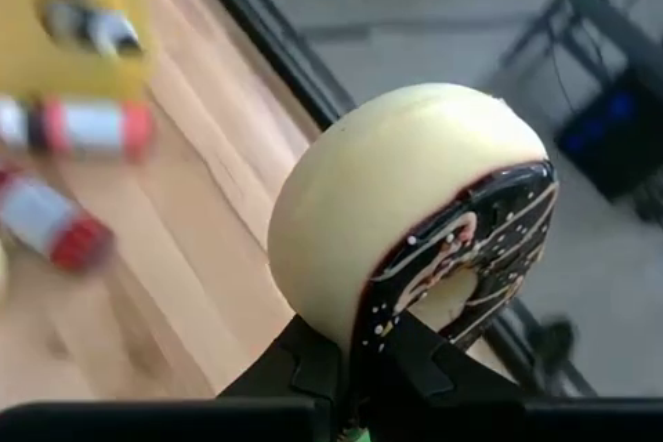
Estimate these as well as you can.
Q: Which is at less depth: the pale doughnut seen at <412, 214> or the red-and-white tube seen at <8, 196>? Answer in JSON.
A: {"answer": "pale doughnut"}
Q: What distance separates the red-and-white tube seen at <8, 196> from the pale doughnut seen at <412, 214>, in centimetres? Answer in JSON.
A: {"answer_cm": 26.3}
Q: Is the pale doughnut seen at <412, 214>'s width under 10cm? Answer in JSON.
A: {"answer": true}
